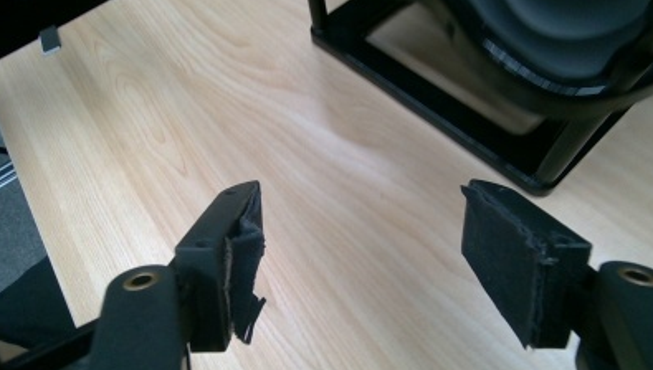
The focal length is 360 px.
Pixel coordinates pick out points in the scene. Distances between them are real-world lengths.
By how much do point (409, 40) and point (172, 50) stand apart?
26.1cm

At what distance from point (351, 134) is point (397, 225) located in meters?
0.09

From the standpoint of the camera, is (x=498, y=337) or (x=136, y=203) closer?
(x=498, y=337)

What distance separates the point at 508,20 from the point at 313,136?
0.18 m

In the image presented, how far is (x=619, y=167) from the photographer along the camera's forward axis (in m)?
0.26

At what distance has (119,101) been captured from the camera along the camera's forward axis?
377mm

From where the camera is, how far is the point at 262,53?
378 millimetres

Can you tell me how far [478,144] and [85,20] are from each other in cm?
49.7

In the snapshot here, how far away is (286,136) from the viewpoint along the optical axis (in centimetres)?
32.1

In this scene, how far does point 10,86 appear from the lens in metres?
0.42

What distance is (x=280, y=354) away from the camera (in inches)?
9.36

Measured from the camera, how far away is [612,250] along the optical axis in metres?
0.23

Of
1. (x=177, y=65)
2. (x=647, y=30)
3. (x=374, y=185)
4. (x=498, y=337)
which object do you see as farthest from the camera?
(x=177, y=65)

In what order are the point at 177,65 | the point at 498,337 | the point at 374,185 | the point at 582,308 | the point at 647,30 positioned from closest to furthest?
the point at 582,308, the point at 647,30, the point at 498,337, the point at 374,185, the point at 177,65

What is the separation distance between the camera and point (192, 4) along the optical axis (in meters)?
0.44

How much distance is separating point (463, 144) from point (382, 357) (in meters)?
0.17

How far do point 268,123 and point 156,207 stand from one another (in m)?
0.12

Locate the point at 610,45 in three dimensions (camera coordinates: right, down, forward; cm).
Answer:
(13.2, -6.5, 16.2)

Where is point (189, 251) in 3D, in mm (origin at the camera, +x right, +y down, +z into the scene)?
(-26, 13, 68)

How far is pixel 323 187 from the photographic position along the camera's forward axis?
11.44 inches

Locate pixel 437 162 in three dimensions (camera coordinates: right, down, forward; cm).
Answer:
(8.8, -1.8, 28.4)

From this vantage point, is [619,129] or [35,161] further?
[35,161]
